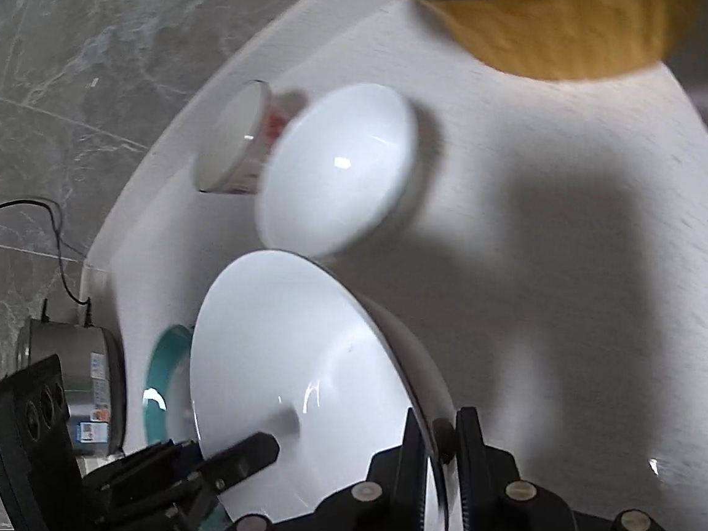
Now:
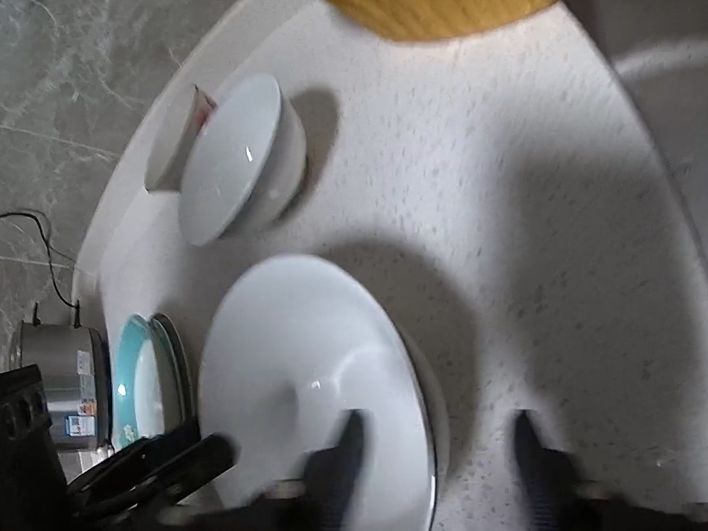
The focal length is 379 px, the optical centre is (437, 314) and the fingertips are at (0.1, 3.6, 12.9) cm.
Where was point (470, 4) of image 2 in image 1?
[600, 55]
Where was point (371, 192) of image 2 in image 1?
[494, 226]
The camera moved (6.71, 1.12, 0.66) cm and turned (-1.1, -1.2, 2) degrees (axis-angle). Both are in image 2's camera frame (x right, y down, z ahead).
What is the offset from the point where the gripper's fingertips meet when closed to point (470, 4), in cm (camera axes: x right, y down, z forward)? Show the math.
Match in image 1: (600, 55)
Lens distortion: too large to triangulate
Estimated depth ~ 14.1 cm
Right of the camera ~ 1.7 cm
Down from the camera ~ -15.5 cm
From the fingertips = (right, down, depth) - fingertips = (1.7, -15.5, 14.1) - (0.1, 3.6, 12.9) = (1.6, -19.1, 1.2) cm
Is that point where the fingertips would close? no
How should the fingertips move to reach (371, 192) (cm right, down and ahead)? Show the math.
Match in image 1: (494, 226)
Lens distortion: small
With the camera's turn undone = (494, 226) rotated by (1.1, 1.2, -2) degrees = (499, 216)
Parallax in x = 499 - 371 = 128 px
Pixels from centre = 499 - 437 = 62 px
Depth = (focal length * move right - pixels from centre * move ahead) / parallax = (379 * 6.71 - 62 * 0.66) / 128 = (2543.09 - 40.92) / 128 = 2502.17 / 128 = 19.5 cm
Right of the camera ~ -3.5 cm
Down from the camera ~ -6.6 cm
From the fingertips = (right, down, depth) - fingertips = (-3.5, -6.6, 19.5) - (0.1, 3.6, 12.9) = (-3.6, -10.2, 6.6) cm
Is that point where the fingertips would close? no
